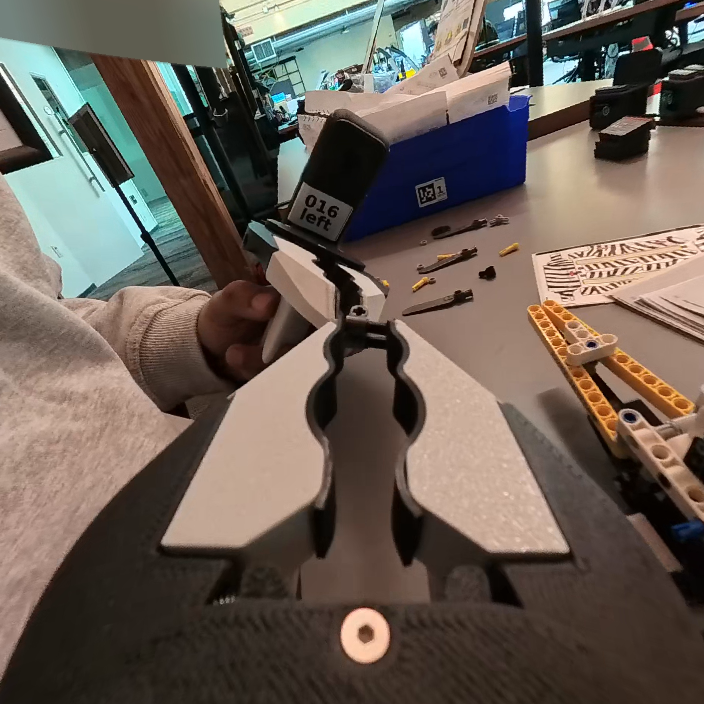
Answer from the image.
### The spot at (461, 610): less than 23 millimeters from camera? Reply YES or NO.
NO.

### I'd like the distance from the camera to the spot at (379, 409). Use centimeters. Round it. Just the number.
27

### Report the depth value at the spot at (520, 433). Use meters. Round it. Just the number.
0.08

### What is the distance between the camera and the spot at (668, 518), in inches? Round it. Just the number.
5

